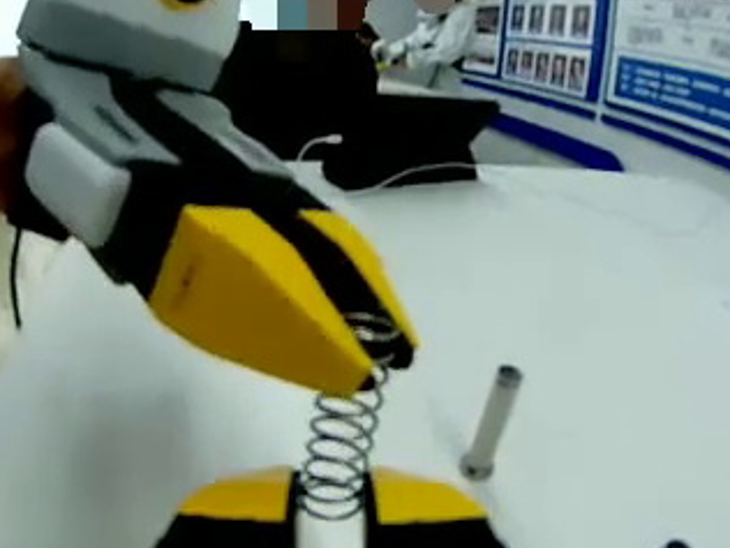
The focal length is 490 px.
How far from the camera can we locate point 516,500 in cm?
19.4

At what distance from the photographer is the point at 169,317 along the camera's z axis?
9.4 cm

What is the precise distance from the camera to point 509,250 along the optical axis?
45.3 cm

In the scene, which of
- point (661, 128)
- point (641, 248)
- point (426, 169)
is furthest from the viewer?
point (661, 128)

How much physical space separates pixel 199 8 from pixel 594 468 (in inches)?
10.39

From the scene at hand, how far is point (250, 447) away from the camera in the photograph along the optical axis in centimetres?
21.0

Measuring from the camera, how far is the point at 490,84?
3659 mm

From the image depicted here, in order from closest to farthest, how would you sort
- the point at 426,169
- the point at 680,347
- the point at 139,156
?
the point at 139,156 → the point at 680,347 → the point at 426,169

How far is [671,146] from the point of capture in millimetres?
2106

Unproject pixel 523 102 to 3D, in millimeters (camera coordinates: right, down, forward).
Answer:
(1183, -1238, 3296)

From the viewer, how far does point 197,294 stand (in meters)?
0.091

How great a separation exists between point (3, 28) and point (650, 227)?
4918 millimetres

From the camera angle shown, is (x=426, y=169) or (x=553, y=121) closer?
(x=426, y=169)

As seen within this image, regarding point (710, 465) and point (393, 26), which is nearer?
point (710, 465)

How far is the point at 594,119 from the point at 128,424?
303.9cm

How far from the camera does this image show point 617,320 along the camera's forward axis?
34.7cm

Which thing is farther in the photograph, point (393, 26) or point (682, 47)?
point (393, 26)

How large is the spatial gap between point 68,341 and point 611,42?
3.002 m

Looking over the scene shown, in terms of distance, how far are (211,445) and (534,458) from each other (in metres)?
0.154

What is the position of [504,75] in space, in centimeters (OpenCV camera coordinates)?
(110.5, -151.9, 344.1)

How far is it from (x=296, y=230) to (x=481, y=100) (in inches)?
21.56

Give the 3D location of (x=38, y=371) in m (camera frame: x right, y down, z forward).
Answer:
(-0.183, 0.059, 0.227)

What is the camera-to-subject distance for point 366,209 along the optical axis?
52.5 cm
